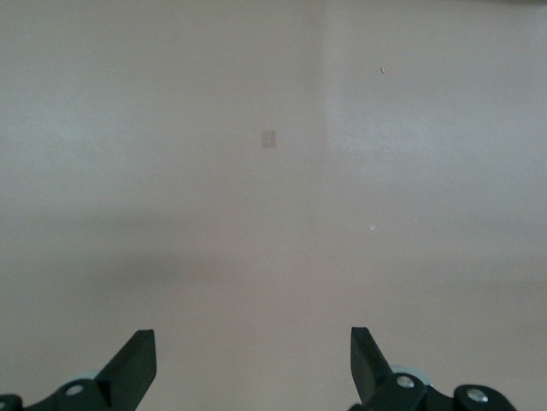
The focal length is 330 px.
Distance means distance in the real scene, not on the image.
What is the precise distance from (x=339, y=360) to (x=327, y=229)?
0.258 m

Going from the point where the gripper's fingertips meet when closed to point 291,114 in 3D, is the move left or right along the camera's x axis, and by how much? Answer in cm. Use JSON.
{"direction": "right", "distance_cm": 3.6}

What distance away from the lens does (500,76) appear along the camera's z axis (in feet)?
1.902

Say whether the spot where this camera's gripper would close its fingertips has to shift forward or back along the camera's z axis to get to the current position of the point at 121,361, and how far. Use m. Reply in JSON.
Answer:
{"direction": "back", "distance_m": 0.042}

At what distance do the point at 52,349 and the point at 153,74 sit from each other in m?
0.530

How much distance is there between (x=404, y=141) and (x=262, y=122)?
10.00 inches

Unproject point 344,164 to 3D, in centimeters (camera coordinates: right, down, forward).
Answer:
(12.0, -7.9, 58.8)

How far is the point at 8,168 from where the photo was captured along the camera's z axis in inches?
22.15

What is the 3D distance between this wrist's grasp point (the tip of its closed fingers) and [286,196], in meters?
0.436

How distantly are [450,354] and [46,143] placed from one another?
0.837m

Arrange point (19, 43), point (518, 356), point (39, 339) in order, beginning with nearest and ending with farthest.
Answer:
point (19, 43) < point (39, 339) < point (518, 356)

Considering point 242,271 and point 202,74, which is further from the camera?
point 242,271

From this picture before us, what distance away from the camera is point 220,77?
0.561m

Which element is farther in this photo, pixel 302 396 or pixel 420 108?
pixel 302 396

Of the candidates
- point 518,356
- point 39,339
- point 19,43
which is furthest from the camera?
point 518,356

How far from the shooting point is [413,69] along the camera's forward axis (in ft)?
1.878

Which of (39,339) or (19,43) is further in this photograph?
(39,339)

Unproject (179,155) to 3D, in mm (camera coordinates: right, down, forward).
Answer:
(-168, -93, 574)

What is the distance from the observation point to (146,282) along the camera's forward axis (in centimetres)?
59.8

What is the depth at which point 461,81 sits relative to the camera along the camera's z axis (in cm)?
57.8

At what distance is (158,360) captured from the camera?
61.7 cm

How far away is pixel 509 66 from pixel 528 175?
197mm

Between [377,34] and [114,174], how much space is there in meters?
0.512

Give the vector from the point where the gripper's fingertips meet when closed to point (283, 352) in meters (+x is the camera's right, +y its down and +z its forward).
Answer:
(0.024, 0.209, 0.462)

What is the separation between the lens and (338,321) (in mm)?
623

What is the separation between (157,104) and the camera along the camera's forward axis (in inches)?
22.10

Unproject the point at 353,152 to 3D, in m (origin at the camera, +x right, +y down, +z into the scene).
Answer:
(0.137, -0.100, 0.586)
